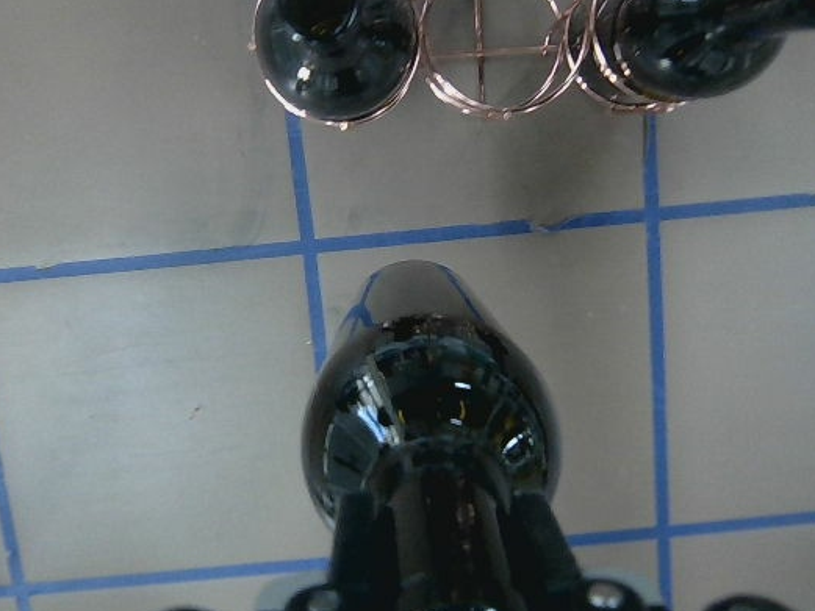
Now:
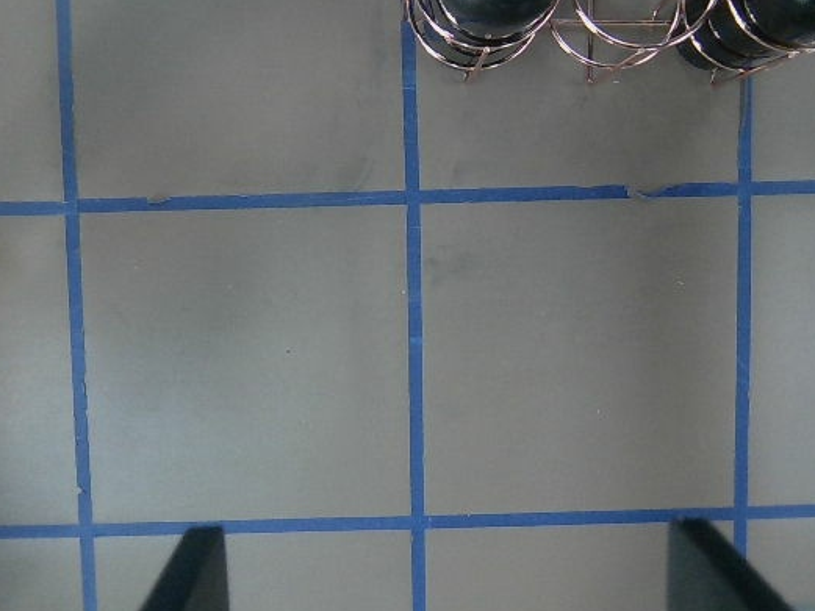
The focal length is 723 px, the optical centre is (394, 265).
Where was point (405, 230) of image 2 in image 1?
[304, 281]
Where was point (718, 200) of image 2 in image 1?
[625, 228]
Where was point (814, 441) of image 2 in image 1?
[732, 459]
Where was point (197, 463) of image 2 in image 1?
[120, 521]
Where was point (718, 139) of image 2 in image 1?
[622, 165]
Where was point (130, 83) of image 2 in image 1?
[3, 150]
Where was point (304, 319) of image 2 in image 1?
[210, 376]
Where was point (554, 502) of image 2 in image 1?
hidden
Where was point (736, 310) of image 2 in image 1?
[648, 337]
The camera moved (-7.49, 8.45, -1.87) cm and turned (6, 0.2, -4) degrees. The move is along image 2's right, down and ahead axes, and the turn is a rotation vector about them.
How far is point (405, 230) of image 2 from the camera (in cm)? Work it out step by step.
In image 1: (304, 281)
Lens distortion: small
Without the rotation = (304, 281) rotated by (-6, -0.2, 4) degrees = (297, 351)
Disparity in y = 351 − 230 = 121 px
Pixels from centre = 351 − 265 = 86 px
Depth = (focal length × move down − pixels from centre × move ahead) / disparity = (723 × 8.45 − 86 × (-1.87)) / 121 = (6109.35 − (-160.82)) / 121 = 6270.17 / 121 = 51.8 cm
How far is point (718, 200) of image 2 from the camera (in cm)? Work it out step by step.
In image 1: (625, 228)
Lens distortion: small
Without the rotation = (625, 228) rotated by (-6, -0.2, 4) degrees = (622, 320)
Disparity in y = 320 − 200 = 120 px
Pixels from centre = 320 − 265 = 55 px
Depth = (focal length × move down − pixels from centre × move ahead) / disparity = (723 × 8.45 − 55 × (-1.87)) / 120 = (6109.35 − (-102.85)) / 120 = 6212.2 / 120 = 51.8 cm
